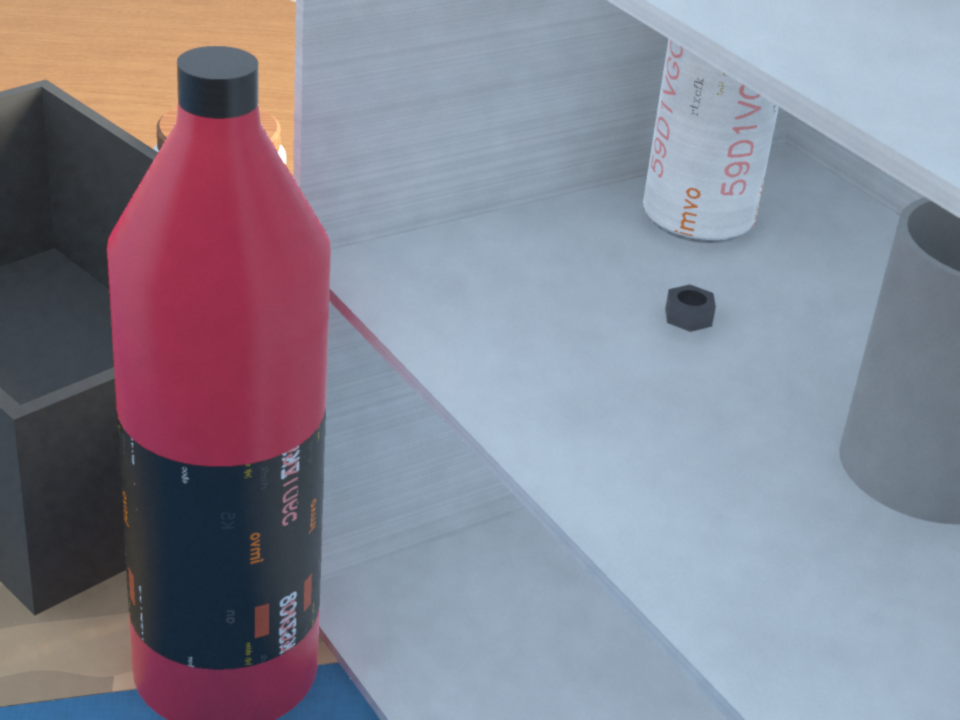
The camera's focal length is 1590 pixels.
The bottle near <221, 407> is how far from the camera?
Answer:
About 62.6 centimeters.
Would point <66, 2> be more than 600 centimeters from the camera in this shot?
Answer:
Nope.
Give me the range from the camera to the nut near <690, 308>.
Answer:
About 66.3 centimeters.
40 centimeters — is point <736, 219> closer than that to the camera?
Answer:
Nope.
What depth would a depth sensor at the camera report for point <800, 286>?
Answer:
About 70.5 centimeters.
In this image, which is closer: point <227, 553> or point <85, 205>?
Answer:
Point <227, 553>.
